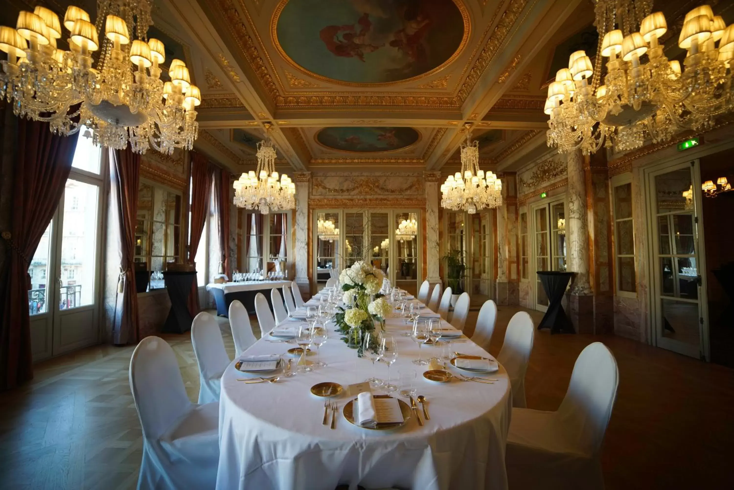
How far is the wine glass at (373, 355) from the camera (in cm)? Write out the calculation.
Endpoints: (372, 330), (372, 386)
Actual size ≈ 28.0 cm
Size in pixels = 386 - 330 = 56 px
Focal length ≈ 330 px
Distance = focal length · actual size / size in pixels = 330 · 28.0 / 56 = 165.0 cm
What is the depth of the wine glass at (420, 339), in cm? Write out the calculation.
Endpoints: (421, 319), (419, 365)
Actual size ≈ 28.8 cm
Size in pixels = √((421 - 419)² + (365 - 319)²) = 46 px
Distance = focal length · actual size / size in pixels = 330 · 28.8 / 46 = 206.6 cm
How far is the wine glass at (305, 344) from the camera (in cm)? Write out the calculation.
Endpoints: (305, 324), (305, 372)
Actual size ≈ 27.9 cm
Size in pixels = 372 - 324 = 48 px
Distance = focal length · actual size / size in pixels = 330 · 27.9 / 48 = 191.8 cm
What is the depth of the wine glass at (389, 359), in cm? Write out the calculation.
Endpoints: (389, 335), (388, 391)
Actual size ≈ 26.6 cm
Size in pixels = √((389 - 388)² + (391 - 335)²) = 56 px
Distance = focal length · actual size / size in pixels = 330 · 26.6 / 56 = 156.8 cm
